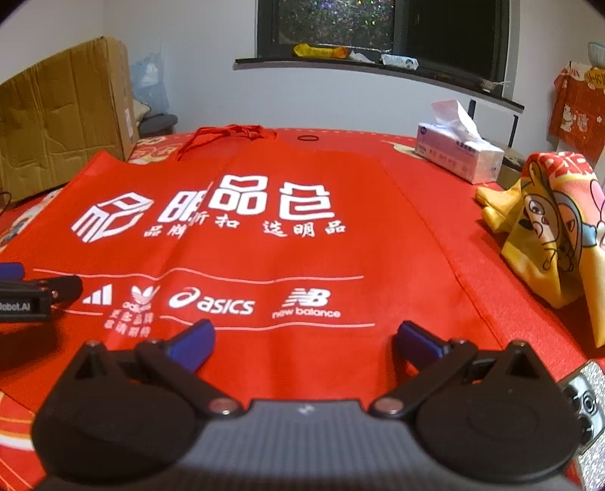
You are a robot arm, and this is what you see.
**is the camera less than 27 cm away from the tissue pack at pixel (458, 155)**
no

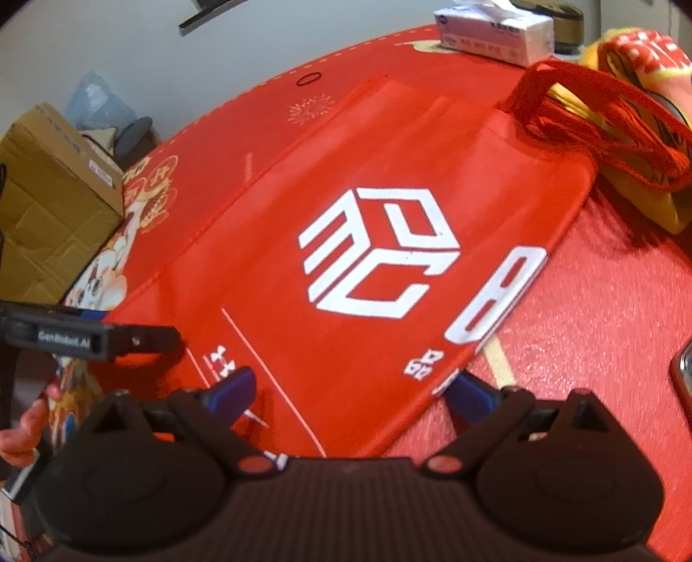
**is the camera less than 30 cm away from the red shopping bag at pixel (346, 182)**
yes

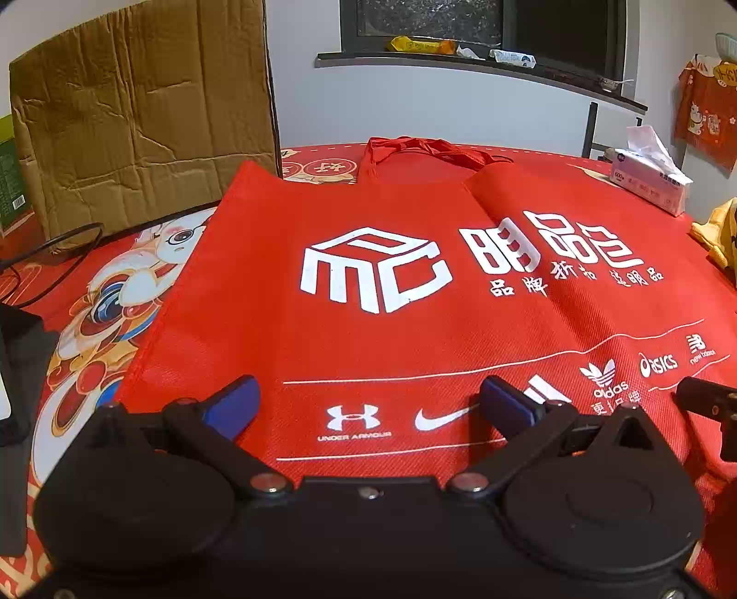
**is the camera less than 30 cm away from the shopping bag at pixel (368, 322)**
yes

